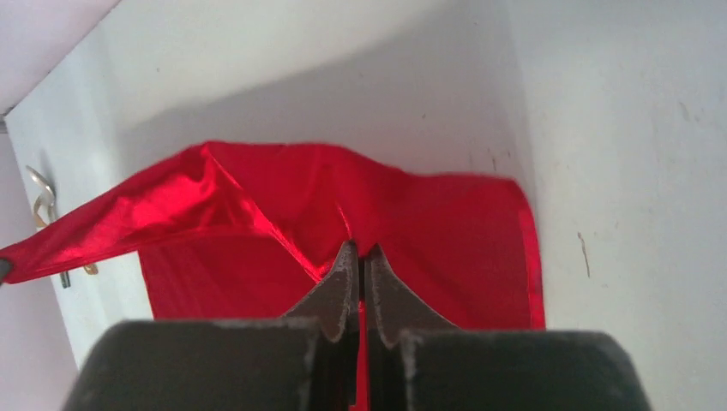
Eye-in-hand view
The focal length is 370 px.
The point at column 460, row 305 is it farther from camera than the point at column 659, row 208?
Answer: yes
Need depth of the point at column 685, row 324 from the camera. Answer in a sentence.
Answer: I'd say 18.7 centimeters.
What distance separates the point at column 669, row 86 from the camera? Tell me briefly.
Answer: Roughly 17.4 centimeters from the viewpoint.
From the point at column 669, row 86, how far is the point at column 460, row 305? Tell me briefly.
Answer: roughly 15.9 centimeters
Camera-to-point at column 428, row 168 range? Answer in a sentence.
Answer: That's 24.7 centimeters.
